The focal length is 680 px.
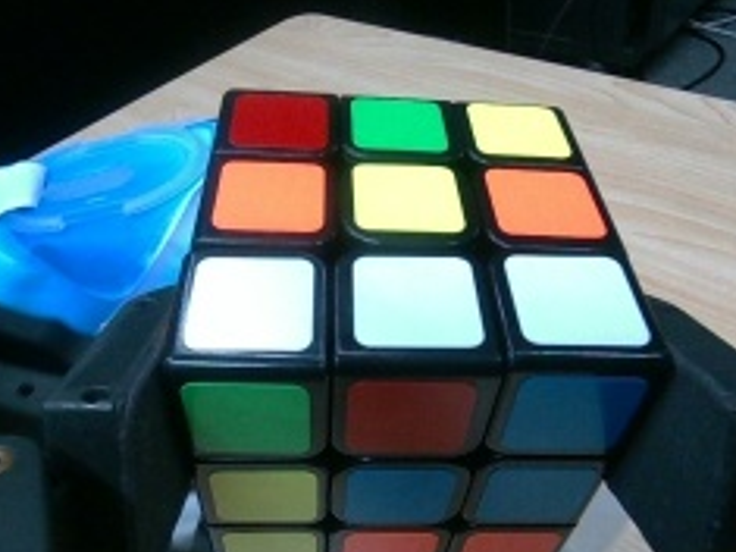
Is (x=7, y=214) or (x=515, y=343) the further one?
(x=7, y=214)

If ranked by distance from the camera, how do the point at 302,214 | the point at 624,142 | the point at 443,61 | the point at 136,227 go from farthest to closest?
the point at 443,61 > the point at 624,142 > the point at 136,227 > the point at 302,214

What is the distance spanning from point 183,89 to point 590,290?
0.53 metres

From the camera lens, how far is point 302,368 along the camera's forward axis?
73mm

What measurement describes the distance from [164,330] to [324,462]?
2.6 cm

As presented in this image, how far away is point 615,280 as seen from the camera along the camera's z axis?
0.09 meters

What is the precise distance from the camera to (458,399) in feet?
0.26

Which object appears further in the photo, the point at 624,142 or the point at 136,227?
the point at 624,142

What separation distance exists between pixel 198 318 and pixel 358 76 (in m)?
0.48

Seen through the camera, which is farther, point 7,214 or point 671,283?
point 671,283

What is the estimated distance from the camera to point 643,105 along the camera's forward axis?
0.44m

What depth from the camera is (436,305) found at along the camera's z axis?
3.13 inches

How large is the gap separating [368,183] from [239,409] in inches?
1.36

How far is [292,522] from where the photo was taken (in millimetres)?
94

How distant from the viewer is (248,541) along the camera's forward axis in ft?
0.32

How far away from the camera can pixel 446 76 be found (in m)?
0.51

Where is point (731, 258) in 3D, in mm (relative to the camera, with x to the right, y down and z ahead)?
(167, -8, 326)

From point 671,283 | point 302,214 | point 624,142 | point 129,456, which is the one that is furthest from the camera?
point 624,142

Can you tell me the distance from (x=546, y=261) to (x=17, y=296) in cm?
26.5

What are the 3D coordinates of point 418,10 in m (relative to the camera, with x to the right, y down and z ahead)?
(0.089, -0.481, 1.267)

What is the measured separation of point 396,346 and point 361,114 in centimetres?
4.2

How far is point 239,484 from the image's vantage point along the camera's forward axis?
3.42 inches

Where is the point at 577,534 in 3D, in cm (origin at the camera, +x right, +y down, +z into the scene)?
(7.2, 8.9, 23.4)
